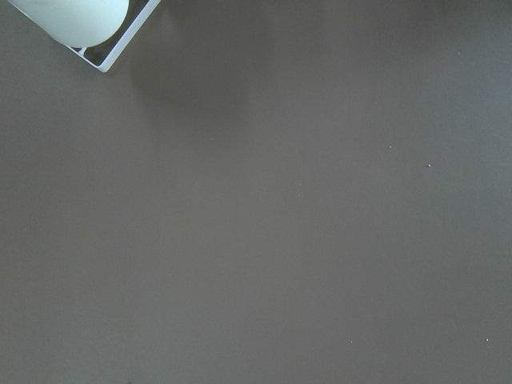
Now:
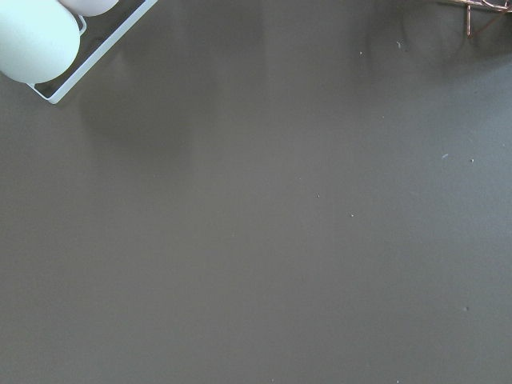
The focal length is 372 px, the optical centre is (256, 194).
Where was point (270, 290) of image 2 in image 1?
[343, 251]
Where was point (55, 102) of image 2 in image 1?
[105, 69]
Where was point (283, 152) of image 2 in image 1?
[348, 102]
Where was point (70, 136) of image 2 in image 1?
[124, 104]
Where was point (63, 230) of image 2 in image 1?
[127, 200]
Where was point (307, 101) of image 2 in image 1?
[372, 42]
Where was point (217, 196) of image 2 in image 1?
[280, 155]
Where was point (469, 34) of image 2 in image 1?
out of view
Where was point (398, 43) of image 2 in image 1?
out of view
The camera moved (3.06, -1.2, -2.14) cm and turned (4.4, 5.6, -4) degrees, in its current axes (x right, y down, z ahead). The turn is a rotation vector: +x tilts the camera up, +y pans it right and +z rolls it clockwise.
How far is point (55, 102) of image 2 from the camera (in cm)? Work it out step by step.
Match in image 1: (105, 69)
Lens distortion: small
Without the rotation = (105, 69) rotated by (-4.4, -5.6, 4) degrees = (74, 84)
Disparity in x = 74 - 55 = 19 px
Pixels from centre = 74 - 256 = -182 px
Depth = (focal length * move right - pixels from centre * move ahead) / disparity = (372 * 3.06 - (-182) * (-2.14)) / 19 = (1138.32 - 389.48) / 19 = 748.84 / 19 = 39.4 cm
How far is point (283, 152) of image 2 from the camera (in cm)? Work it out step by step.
Match in image 1: (348, 102)
Lens distortion: small
Without the rotation = (348, 102) rotated by (-4.4, -5.6, 4) degrees = (314, 138)
Disparity in x = 314 - 283 = 31 px
Pixels from centre = 314 - 256 = 58 px
Depth = (focal length * move right - pixels from centre * move ahead) / disparity = (372 * 3.06 - 58 * (-2.14)) / 31 = (1138.32 - (-124.12)) / 31 = 1262.44 / 31 = 40.7 cm
